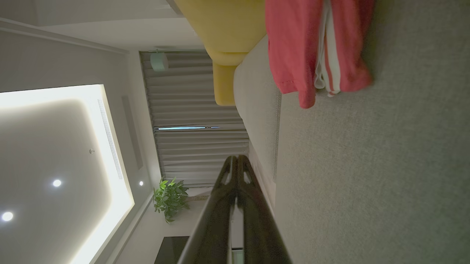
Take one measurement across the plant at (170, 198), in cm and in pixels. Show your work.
Real size ≈ 71.5 cm
Opposite edges: (155, 210), (185, 187)
Apparent size = sqrt((185 - 155)^2 + (210 - 187)^2) = 38 px
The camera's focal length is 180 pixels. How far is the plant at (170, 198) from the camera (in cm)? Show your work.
Distance = focal length * real size / apparent size = 180 * 71.5 / 38 = 338.7 cm
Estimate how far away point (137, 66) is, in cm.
328.5
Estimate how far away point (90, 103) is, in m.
2.606
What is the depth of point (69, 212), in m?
2.244
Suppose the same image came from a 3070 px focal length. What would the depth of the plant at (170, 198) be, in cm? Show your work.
Distance = focal length * real size / apparent size = 3070 * 71.5 / 38 = 5776.4 cm
